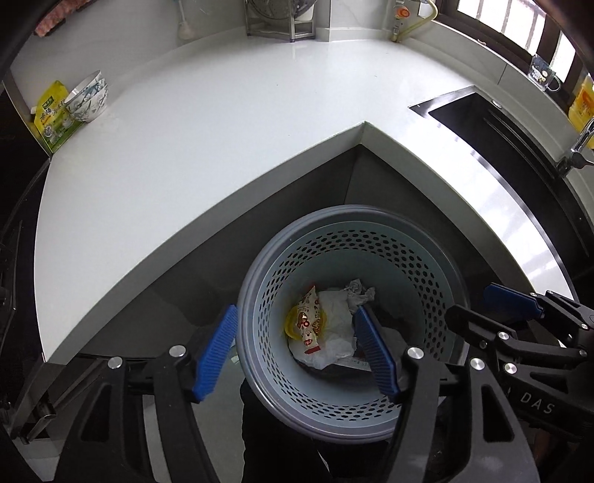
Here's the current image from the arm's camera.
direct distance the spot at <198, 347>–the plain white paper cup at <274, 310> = not in frame
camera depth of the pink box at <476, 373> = no pink box visible
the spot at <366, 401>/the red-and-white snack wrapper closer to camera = the spot at <366, 401>
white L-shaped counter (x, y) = <222, 130>
